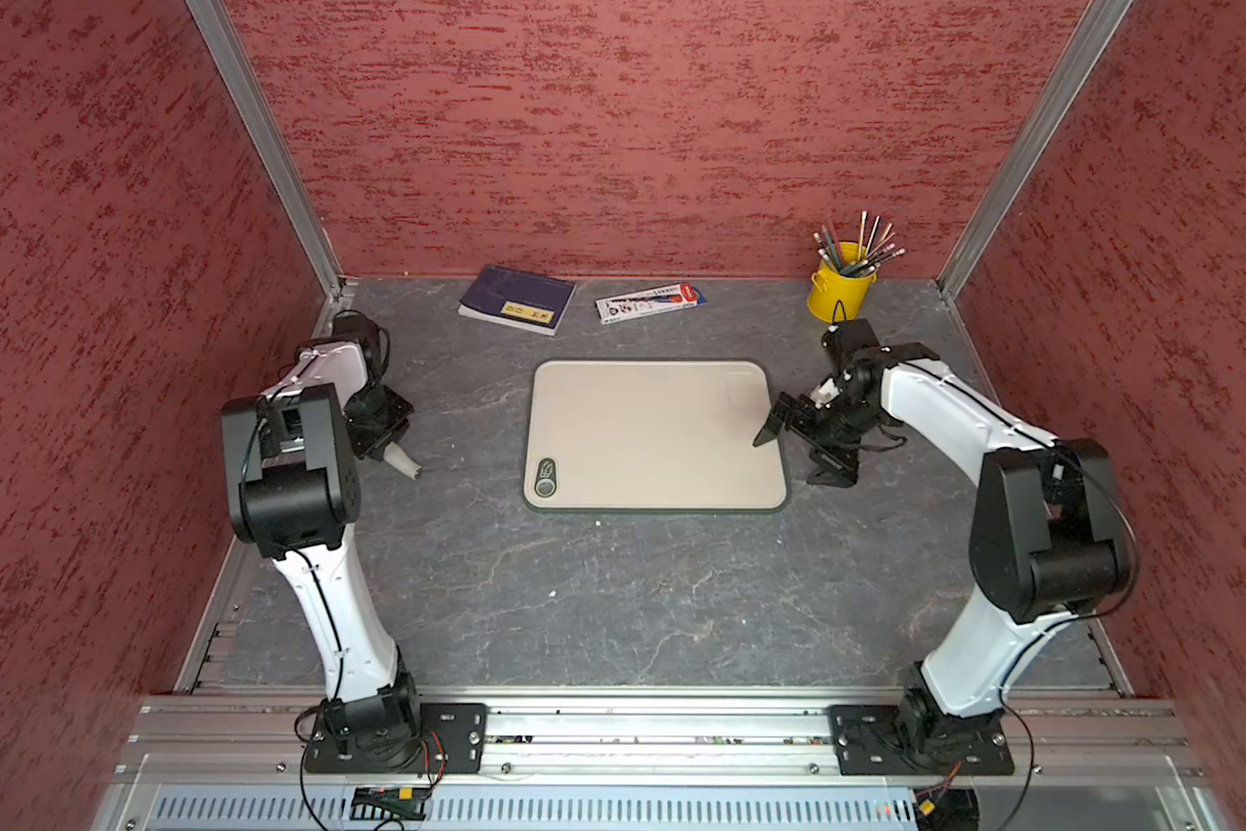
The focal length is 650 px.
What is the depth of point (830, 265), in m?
1.084
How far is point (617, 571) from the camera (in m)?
0.885
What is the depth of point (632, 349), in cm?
113.6
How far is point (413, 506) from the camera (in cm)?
94.6
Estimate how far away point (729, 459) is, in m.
0.999
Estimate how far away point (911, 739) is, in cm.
67.8
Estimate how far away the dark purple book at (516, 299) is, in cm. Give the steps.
Opposite edges: (468, 287), (564, 311)
True size ~ 18.9 cm
Size in pixels = sqrt((564 - 468)**2 + (311 - 287)**2) = 99 px
Depth = focal length * true size / size in pixels = 650 * 18.9 / 99 = 124.1 cm
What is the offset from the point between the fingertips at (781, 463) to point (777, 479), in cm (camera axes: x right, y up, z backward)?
0.7, -3.4, -5.2
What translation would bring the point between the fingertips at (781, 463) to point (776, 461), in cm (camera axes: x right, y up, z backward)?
1.0, -1.1, -7.0
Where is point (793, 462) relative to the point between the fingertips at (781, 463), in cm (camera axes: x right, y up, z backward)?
3.7, -1.3, -7.4
